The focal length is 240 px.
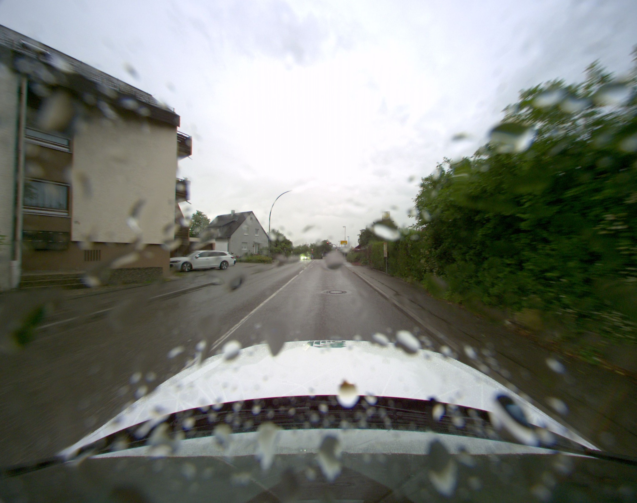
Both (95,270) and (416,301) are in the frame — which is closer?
(416,301)

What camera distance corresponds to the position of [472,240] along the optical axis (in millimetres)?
5533

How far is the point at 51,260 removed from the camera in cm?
962

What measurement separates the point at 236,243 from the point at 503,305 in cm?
3993

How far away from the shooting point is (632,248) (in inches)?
109

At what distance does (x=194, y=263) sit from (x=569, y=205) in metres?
18.2

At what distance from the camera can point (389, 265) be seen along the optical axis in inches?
537

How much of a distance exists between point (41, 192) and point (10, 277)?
3917mm

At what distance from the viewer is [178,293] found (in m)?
9.06

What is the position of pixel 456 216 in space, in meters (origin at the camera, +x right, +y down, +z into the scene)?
(2.89, -0.71, 5.18)

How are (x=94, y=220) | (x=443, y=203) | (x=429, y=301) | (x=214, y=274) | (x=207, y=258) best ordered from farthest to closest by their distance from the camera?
(x=207, y=258) → (x=214, y=274) → (x=94, y=220) → (x=429, y=301) → (x=443, y=203)

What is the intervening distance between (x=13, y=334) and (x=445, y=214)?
910 centimetres

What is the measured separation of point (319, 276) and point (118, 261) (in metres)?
10.3

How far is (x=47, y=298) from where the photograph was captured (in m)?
7.12

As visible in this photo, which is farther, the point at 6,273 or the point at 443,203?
the point at 6,273

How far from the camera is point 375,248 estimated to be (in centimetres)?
1704

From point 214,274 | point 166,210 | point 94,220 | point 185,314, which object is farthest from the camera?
point 214,274

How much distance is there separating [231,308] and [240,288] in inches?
157

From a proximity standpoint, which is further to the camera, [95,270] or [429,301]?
[95,270]

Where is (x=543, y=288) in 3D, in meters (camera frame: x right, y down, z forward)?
(3.52, 0.61, 3.81)

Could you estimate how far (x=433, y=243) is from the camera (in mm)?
7885

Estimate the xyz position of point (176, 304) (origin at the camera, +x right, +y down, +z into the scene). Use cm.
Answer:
(-455, 166, 738)

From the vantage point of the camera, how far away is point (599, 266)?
2.93m
